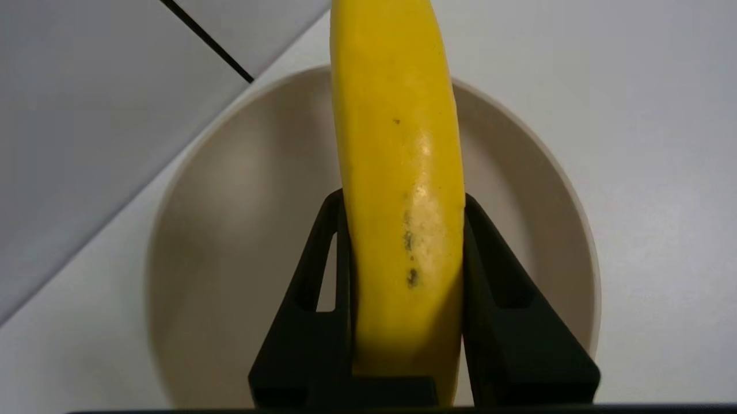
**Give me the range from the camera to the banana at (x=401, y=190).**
Estimated at 9 cm.

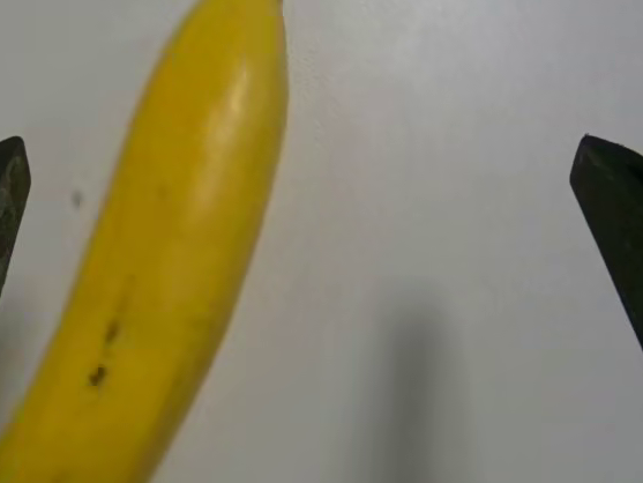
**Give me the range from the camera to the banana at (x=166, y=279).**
Estimated at 15 cm.

